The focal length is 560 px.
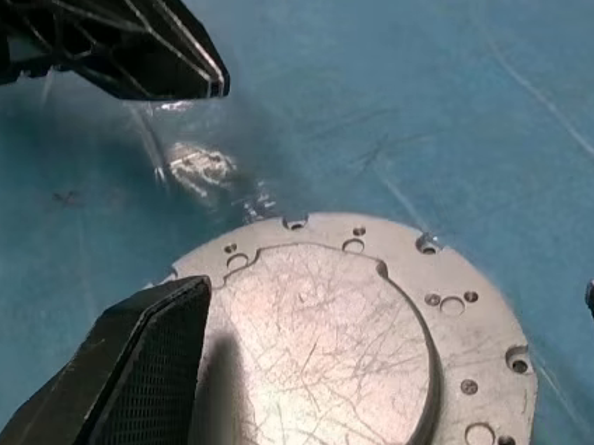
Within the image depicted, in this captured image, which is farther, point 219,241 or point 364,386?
point 219,241

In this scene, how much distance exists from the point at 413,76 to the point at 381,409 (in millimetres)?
161

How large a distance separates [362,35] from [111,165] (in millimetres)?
119

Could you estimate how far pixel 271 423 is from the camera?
0.288 feet

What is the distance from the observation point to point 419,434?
0.284ft

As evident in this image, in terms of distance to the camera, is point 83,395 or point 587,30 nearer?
point 83,395

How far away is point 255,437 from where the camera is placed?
0.087m

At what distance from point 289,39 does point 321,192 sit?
94mm

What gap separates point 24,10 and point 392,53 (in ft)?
0.454

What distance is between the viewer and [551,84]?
20.5cm

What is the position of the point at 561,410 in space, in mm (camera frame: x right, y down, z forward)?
(64, 46, 127)

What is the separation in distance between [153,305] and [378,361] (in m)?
0.038

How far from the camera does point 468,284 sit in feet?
0.361

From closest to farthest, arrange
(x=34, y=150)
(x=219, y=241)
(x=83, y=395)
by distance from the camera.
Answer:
(x=83, y=395) → (x=219, y=241) → (x=34, y=150)

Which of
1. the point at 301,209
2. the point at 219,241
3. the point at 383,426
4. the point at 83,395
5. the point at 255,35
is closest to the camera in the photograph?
the point at 83,395

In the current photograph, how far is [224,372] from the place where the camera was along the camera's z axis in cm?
9.7

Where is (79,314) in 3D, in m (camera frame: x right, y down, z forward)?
(-0.063, 0.027, 0.164)

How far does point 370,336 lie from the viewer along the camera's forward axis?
0.095 metres

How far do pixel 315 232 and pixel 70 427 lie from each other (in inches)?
2.70

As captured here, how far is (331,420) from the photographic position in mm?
86

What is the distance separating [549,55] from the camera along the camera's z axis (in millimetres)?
216

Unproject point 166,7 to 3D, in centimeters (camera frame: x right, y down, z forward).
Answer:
(-3.1, -5.1, 13.5)
